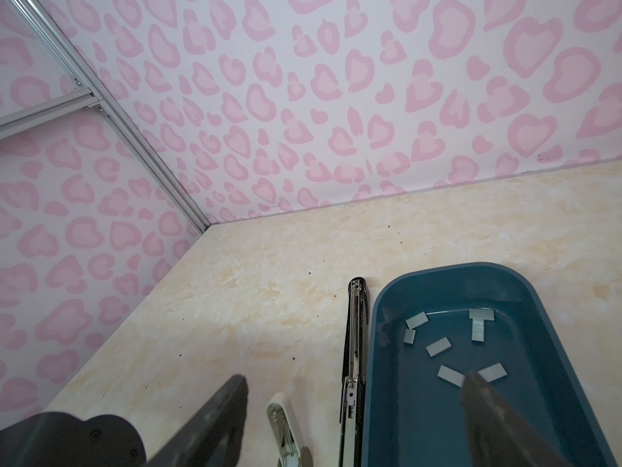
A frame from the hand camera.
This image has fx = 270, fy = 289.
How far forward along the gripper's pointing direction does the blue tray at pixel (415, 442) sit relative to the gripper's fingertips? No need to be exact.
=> To be level with the blue tray at pixel (415, 442), the gripper must still advance 0.08 m.
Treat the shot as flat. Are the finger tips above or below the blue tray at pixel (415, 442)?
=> The finger tips appear above the blue tray at pixel (415, 442) in the shot.
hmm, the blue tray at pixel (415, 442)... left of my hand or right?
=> To line up with the blue tray at pixel (415, 442), the gripper must shift right.
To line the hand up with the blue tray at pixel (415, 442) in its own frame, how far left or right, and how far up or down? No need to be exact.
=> The in-plane displacement from the gripper axis to the blue tray at pixel (415, 442) amounts to 0.06 m right and 0.19 m down.
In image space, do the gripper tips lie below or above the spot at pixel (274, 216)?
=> The gripper tips appear below the spot at pixel (274, 216) in the photo.
